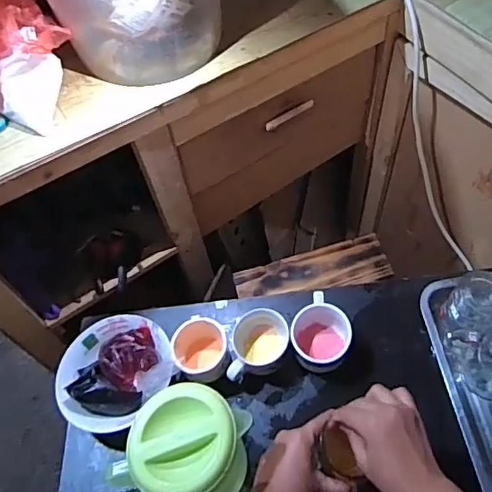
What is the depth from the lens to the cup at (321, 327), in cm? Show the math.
Edges: (344, 311), (300, 362)
Physical size across the line of sight ≈ 10.0 cm
Size in pixels = √((344 − 300)² + (362 − 311)²) = 67 px
Focal length ≈ 500 px
Distance = focal length × physical size / size in pixels = 500 × 10.0 / 67 = 74.6 cm
